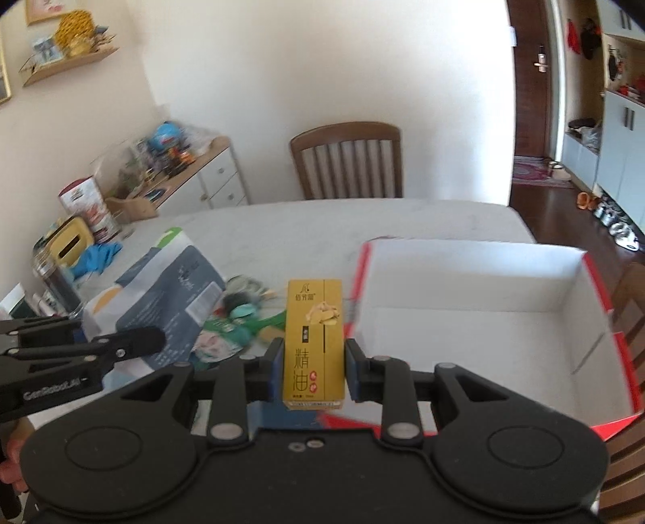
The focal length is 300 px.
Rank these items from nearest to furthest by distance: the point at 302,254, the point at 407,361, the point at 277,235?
1. the point at 407,361
2. the point at 302,254
3. the point at 277,235

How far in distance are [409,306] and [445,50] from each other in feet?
3.497

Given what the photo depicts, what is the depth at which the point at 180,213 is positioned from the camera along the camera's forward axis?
0.977m

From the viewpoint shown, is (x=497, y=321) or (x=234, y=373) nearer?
(x=234, y=373)

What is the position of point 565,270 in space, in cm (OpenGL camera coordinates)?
(30.1, 0.7, -27.1)

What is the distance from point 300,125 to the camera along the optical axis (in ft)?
3.854

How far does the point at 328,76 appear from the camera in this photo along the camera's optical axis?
3.295 ft

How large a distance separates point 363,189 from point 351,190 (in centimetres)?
5.2

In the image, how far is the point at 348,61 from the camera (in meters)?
0.945

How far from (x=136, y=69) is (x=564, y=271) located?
1679mm

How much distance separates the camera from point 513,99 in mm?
866

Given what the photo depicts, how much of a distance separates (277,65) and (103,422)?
1.308 m

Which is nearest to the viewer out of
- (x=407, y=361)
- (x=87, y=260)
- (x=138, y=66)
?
(x=407, y=361)

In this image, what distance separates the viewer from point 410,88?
970 millimetres

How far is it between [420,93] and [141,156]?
117.1 cm

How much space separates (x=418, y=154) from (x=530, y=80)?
2.057m

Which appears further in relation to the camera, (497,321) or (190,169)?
(190,169)

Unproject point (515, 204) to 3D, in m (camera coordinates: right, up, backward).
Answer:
(1.436, 0.520, -1.782)

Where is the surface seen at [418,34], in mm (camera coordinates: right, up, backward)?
(383, 908, -804)

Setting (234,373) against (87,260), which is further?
(87,260)

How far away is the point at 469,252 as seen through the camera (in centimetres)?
30.9

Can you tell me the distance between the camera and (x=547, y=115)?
6.231ft

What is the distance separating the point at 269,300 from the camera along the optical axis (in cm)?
45.7
